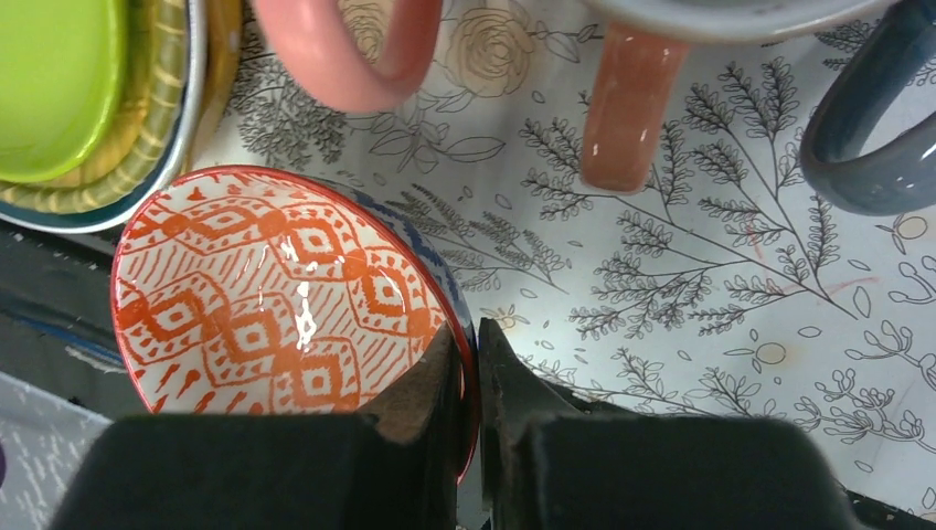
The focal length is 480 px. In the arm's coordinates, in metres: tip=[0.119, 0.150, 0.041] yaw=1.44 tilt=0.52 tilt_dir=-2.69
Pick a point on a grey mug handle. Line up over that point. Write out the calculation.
Grey mug handle: pixel (872, 155)
Going straight down, the gripper lands at: (500, 277)
Offset right in the image ≈ 0.077 m
Offset up in the image ≈ 0.065 m
Image right, in the arm's axes = (cos(yaw), sin(yaw)) = (cos(1.44), sin(1.44)) = (0.130, 0.991)
Image up, in the arm's axes = (-sin(yaw), cos(yaw)) = (-0.991, 0.130)
Move = offset right * image right + offset up * image up = 0.077 * (0.130, 0.991) + 0.065 * (-0.991, 0.130) = (-0.054, 0.085) m
Goal = tip + move = (0.119, 0.150) + (-0.054, 0.085) = (0.065, 0.235) m
Distance to move = sqrt((-0.054)^2 + 0.085^2) = 0.101 m
Lined up already (within 0.02 m)? 0.101 >= 0.02, so no
